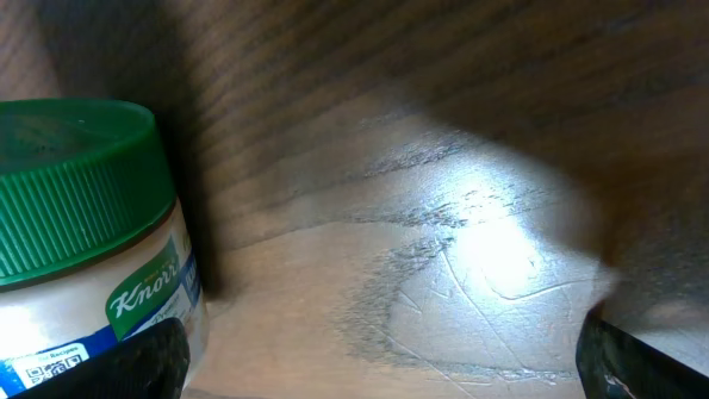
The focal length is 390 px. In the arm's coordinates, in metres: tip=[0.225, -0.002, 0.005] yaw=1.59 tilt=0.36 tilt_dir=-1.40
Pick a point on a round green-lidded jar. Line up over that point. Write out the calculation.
Round green-lidded jar: pixel (99, 278)
Spot straight below the gripper: (403, 300)
Error right in the picture ≈ -0.059 m
Error up in the picture ≈ 0.022 m
Picture right, in the arm's axes = (cos(yaw), sin(yaw)) = (cos(1.59), sin(1.59)) = (-0.019, 1.000)
Picture up, in the arm's axes = (-sin(yaw), cos(yaw)) = (-1.000, -0.019)
Move = error right × picture right + error up × picture up = -0.059 × (-0.019, 1.000) + 0.022 × (-1.000, -0.019) = (-0.021, -0.059) m
Goal = tip + move = (0.225, -0.002) + (-0.021, -0.059) = (0.204, -0.061) m
Distance to move = √((-0.021)² + (-0.059)²) = 0.063 m
Already lined up (within 0.02 m)? 0.063 ≥ 0.02, so no
